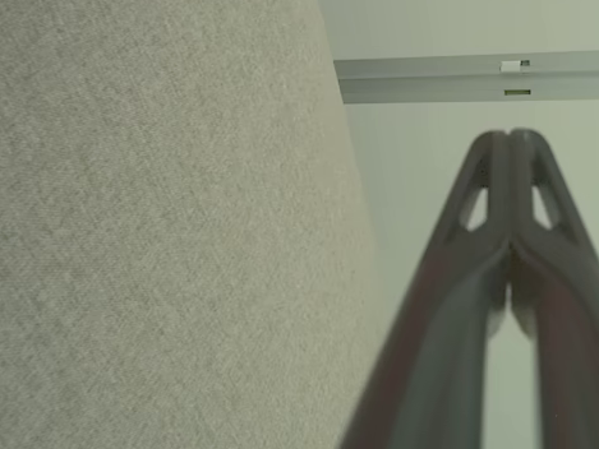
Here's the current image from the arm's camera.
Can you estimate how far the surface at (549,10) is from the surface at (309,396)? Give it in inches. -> ~20 in
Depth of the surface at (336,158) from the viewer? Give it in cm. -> ~44 cm
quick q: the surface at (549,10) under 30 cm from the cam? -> No
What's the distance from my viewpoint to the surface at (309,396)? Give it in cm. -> ~40 cm
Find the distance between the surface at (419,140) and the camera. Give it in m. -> ~0.84 m
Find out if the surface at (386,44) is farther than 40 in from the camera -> No
